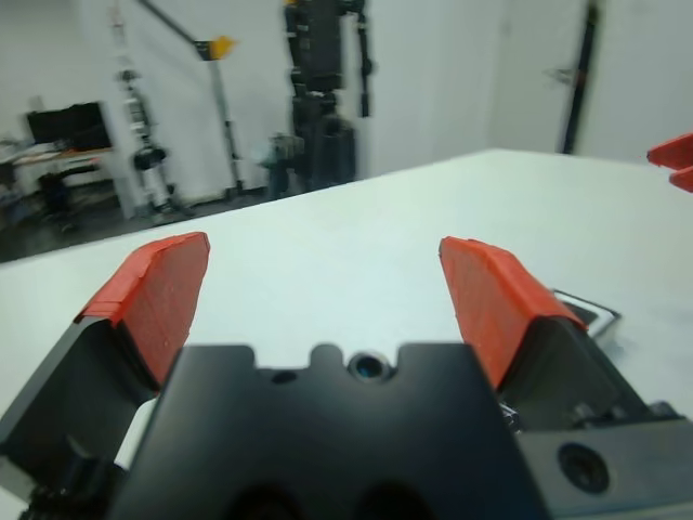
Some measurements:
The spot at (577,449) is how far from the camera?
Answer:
47 mm
